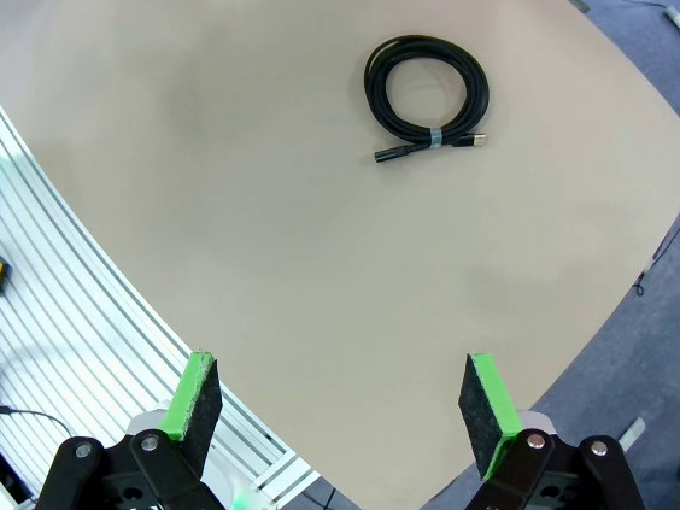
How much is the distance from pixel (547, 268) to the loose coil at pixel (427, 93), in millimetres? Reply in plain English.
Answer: ~219 millimetres
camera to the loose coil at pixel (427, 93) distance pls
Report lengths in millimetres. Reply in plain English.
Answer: 429 millimetres.
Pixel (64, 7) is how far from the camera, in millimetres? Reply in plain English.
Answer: Close to 461 millimetres.
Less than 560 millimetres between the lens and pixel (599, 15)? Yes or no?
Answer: no
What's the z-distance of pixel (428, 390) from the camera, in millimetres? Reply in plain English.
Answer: Pixel (428, 390) sits about 425 millimetres away.
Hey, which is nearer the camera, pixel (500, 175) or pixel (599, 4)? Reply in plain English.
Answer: The closer one is pixel (500, 175).
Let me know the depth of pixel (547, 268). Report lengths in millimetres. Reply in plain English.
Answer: The camera is 419 millimetres from pixel (547, 268).
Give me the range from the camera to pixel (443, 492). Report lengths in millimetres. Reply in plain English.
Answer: Maybe 1325 millimetres.
